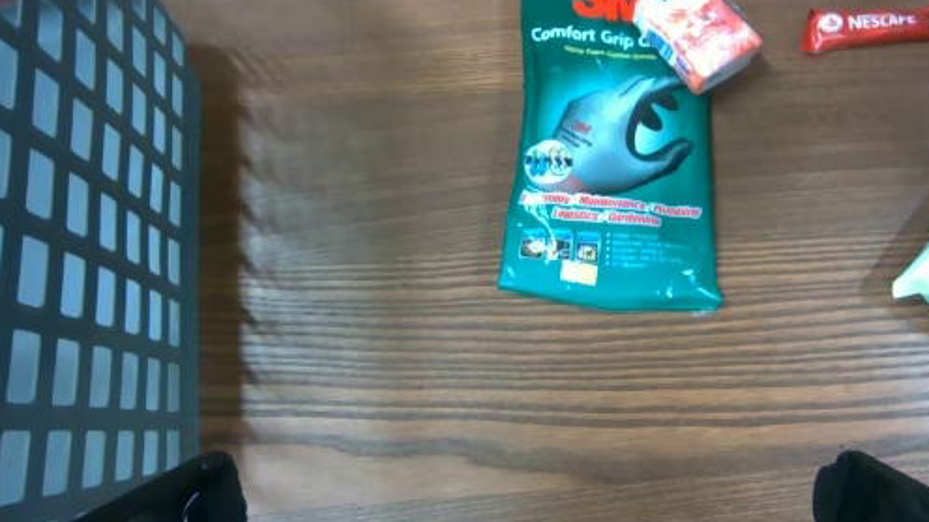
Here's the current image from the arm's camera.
Where does the grey basket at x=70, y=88 sit laterally compared with the fingertips? -> Left 20.6 cm.
by how far is the grey basket above or below the gripper axis in the wrist cam image -> Up 2.7 cm.
From the tips of the fingers, how far forward along the approach axis is the grey basket? -> 20.1 cm.
